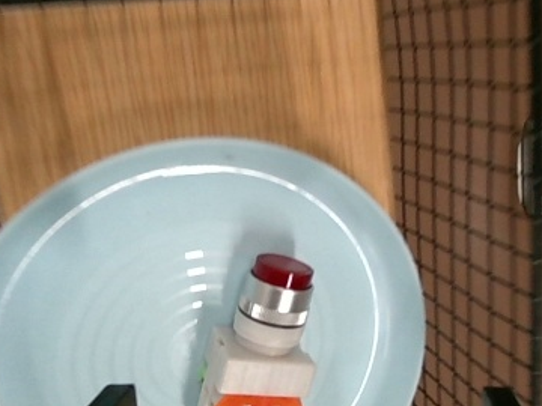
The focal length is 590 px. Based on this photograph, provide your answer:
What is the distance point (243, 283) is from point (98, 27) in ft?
0.36

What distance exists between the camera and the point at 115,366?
23.6cm

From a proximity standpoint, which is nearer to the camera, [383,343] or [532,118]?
[532,118]

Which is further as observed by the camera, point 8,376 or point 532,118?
point 8,376

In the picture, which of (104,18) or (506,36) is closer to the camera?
(104,18)

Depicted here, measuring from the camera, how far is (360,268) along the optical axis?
0.25 m

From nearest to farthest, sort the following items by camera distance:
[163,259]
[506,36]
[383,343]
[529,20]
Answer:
[529,20], [163,259], [383,343], [506,36]

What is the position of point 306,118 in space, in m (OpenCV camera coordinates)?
(0.015, -0.034, 0.236)

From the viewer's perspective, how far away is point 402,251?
9.37 inches

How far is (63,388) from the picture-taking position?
233mm

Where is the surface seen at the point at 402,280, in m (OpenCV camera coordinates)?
(0.057, 0.033, 0.246)

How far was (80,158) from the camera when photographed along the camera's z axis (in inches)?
8.61

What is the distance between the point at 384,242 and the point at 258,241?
5.2 cm

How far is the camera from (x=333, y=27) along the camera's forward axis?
231 millimetres

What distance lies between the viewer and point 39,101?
0.21 metres

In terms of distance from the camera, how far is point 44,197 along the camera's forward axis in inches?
7.82

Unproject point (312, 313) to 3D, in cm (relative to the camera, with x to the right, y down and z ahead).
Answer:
(1.8, 4.8, 25.4)

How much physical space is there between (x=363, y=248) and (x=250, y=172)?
61mm

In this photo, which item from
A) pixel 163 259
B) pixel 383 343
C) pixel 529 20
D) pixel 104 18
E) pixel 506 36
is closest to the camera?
pixel 529 20

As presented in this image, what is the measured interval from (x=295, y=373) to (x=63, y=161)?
117mm

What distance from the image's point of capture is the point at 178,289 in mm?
235

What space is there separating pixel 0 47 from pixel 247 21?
3.29 inches

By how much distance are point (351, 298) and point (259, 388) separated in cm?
5.7
